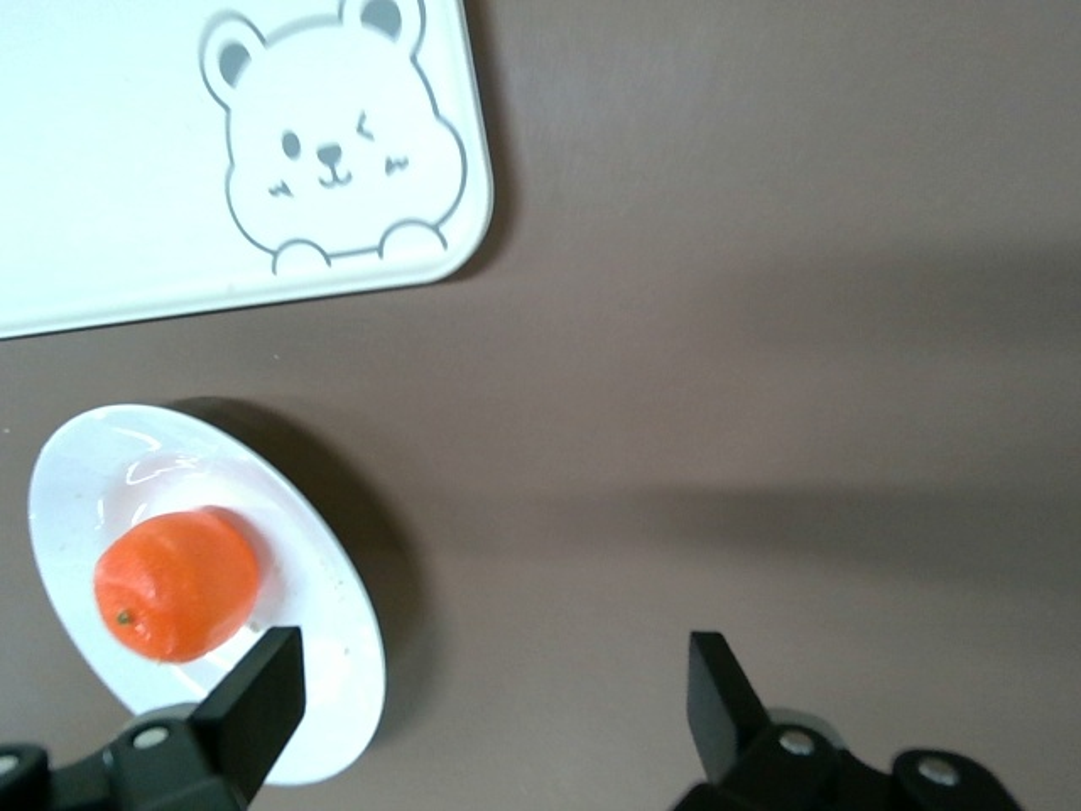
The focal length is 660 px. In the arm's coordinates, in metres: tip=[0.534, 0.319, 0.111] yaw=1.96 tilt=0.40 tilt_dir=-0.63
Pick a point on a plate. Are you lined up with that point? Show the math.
Plate: pixel (321, 575)
Going straight down, the gripper lands at: (610, 469)
Offset right in the image ≈ -0.149 m
Offset up in the image ≈ -0.078 m
Image right, in the arm's axes = (cos(yaw), sin(yaw)) = (cos(1.96), sin(1.96)) = (-0.379, 0.925)
Image up, in the arm's axes = (-sin(yaw), cos(yaw)) = (-0.925, -0.379)
Move = offset right × image right + offset up × image up = -0.149 × (-0.379, 0.925) + (-0.078) × (-0.925, -0.379) = (0.129, -0.108) m
New position = tip + move = (0.534, 0.319) + (0.129, -0.108) = (0.663, 0.211) m
Distance to move = √(0.129² + (-0.108)²) = 0.168 m
Lined up (within 0.02 m)? 0.168 ≥ 0.02, so no
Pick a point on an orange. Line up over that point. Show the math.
Orange: pixel (176, 583)
Going straight down, the gripper lands at: (610, 469)
Offset right in the image ≈ -0.192 m
Offset up in the image ≈ -0.063 m
Image right, in the arm's axes = (cos(yaw), sin(yaw)) = (cos(1.96), sin(1.96)) = (-0.379, 0.925)
Image up, in the arm's axes = (-sin(yaw), cos(yaw)) = (-0.925, -0.379)
Move = offset right × image right + offset up × image up = -0.192 × (-0.379, 0.925) + (-0.063) × (-0.925, -0.379) = (0.131, -0.154) m
New position = tip + move = (0.534, 0.319) + (0.131, -0.154) = (0.665, 0.165) m
Distance to move = √(0.131² + (-0.154)²) = 0.202 m
Lined up before the move (within 0.02 m)? 0.202 ≥ 0.02, so no
